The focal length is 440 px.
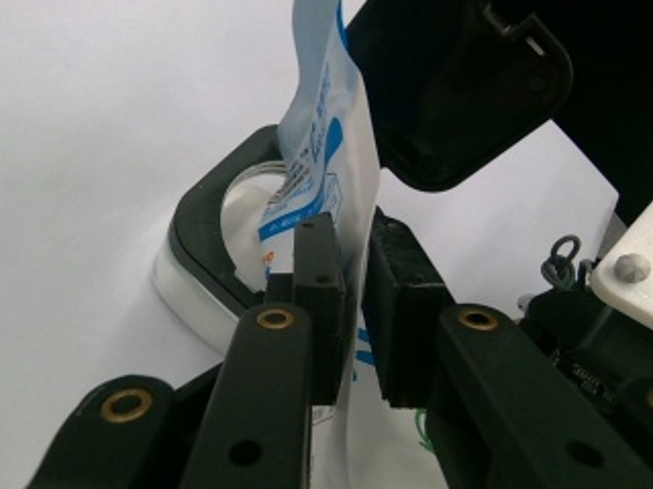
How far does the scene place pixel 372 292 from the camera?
95 millimetres

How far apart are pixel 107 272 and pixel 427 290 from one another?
0.18m

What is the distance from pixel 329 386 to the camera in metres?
0.08

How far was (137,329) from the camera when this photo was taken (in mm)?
207

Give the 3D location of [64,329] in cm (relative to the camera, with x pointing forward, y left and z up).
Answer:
(19.3, 11.8, -3.8)

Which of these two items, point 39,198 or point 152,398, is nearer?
point 152,398

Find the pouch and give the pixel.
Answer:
[321, 153]

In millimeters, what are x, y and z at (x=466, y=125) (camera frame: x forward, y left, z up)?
(165, -51, 44)

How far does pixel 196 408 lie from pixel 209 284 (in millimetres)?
90

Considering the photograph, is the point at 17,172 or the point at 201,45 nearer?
the point at 17,172

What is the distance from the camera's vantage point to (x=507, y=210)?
35.7cm

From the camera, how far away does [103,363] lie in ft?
0.64

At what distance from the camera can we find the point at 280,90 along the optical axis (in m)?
0.29

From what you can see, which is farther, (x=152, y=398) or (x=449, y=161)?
(x=449, y=161)

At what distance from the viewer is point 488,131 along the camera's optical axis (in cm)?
16.3

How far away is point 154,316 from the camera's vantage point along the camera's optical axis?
21.3 centimetres

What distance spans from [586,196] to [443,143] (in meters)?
0.31

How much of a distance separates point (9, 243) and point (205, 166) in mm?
104
